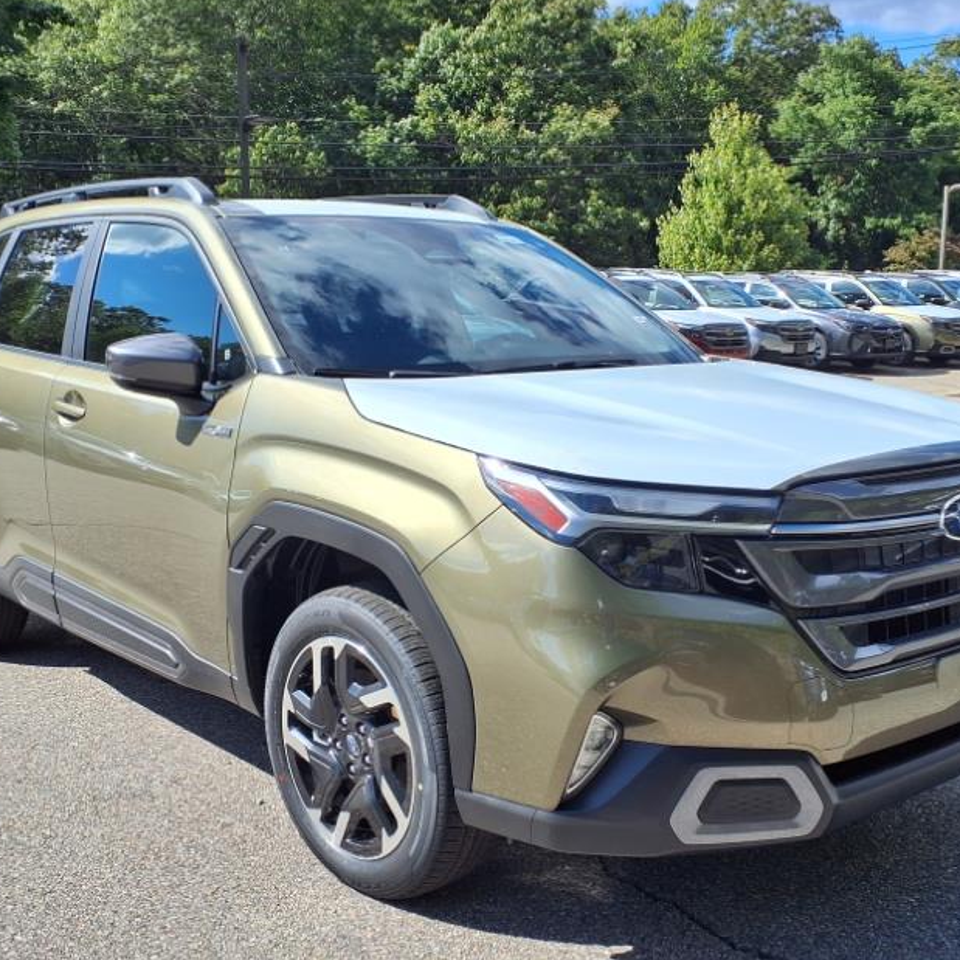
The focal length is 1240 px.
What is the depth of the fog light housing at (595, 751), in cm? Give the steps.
Endpoints: (601, 712), (569, 799)
Physical span: about 17.3 cm
Apparent span = sqrt((601 - 569)^2 + (799 - 712)^2) = 93 px
Depth = focal length * physical span / apparent span = 1240 * 17.3 / 93 = 230.7 cm
